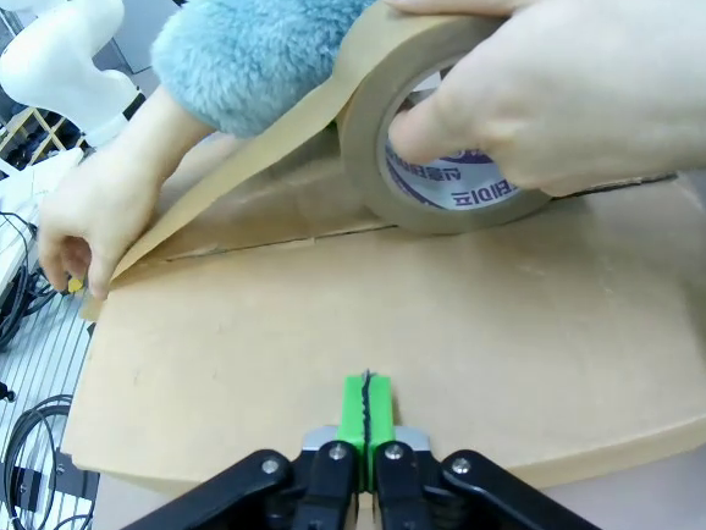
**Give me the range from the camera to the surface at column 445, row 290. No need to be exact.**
About 179 mm

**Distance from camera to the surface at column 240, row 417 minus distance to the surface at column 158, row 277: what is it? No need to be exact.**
About -75 mm

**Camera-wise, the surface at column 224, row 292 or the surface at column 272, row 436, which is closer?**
The surface at column 272, row 436

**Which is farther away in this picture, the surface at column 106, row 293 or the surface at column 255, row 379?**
The surface at column 106, row 293

